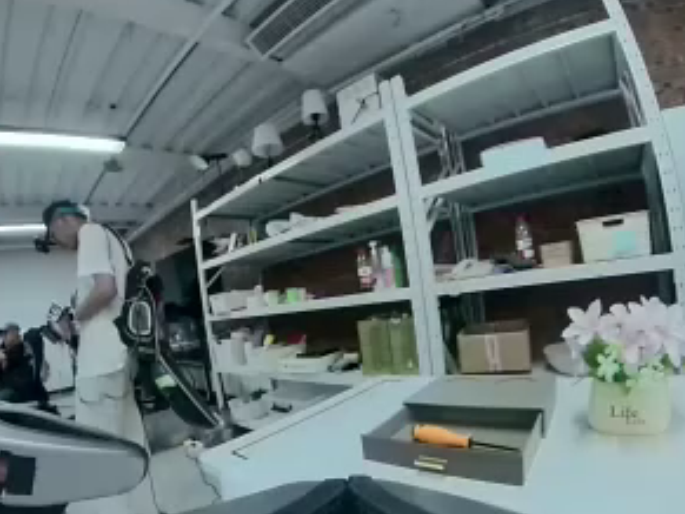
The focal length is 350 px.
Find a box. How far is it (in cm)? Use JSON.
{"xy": [497, 345], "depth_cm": 134.7}
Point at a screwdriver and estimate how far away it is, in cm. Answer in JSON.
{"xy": [441, 435], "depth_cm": 50.4}
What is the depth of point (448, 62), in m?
1.94
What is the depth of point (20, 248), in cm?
394.1
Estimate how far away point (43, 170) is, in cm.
323.0
